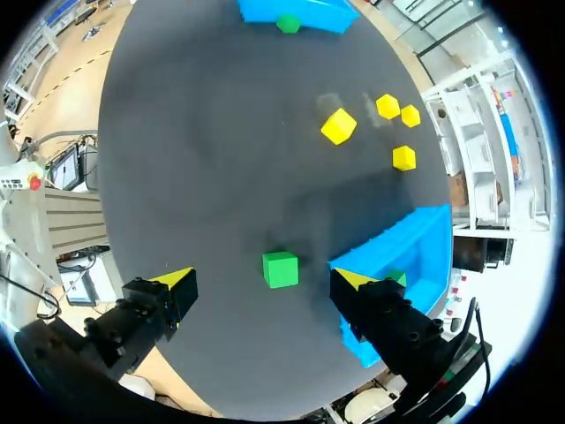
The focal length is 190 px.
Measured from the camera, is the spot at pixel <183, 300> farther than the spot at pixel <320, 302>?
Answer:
no
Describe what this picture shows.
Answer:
A wide-angle view from above shows a black gripper over a dark table with yellow and green cubes and blue bins, with white shelving and other equipment around it.
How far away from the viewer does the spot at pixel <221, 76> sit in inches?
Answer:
approximately 7.6 in
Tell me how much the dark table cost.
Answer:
I can't tell the table's price from this photo.
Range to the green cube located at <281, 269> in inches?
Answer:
approximately 6.7 in
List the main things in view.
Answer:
Yellow and green cubes, blue bins, a dark table, black gripper fingers, white shelves
